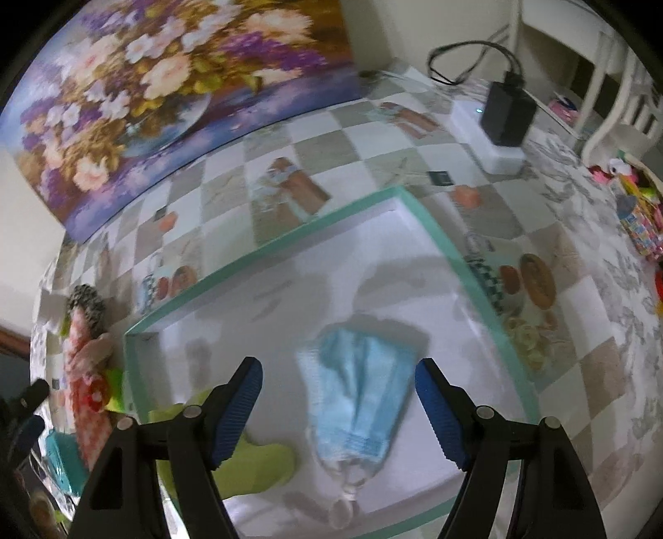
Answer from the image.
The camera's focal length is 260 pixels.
Query: How far from the spot at pixel (x=160, y=373) is the spot at pixel (x=364, y=299) (cm)? Round it. Write numbers in words.
Result: Twenty-one centimetres
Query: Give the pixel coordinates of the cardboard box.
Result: Not in view
Query: Locate a white tray with one point.
Result: (x=290, y=236)
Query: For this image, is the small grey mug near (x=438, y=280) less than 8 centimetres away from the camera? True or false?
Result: Not in frame
